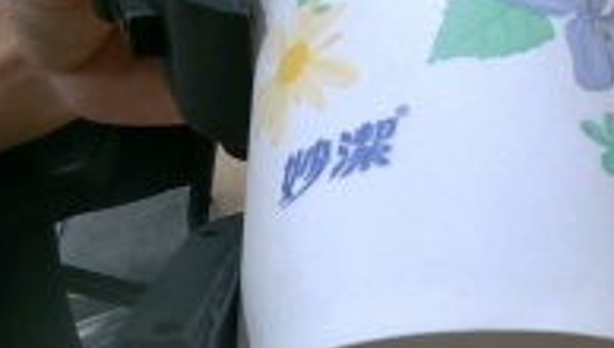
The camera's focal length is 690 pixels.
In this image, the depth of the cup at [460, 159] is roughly 2.3 inches.
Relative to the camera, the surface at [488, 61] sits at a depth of 2.4 inches.
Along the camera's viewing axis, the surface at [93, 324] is 56.9 inches out.
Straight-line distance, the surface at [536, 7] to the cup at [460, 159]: 0.7 inches.
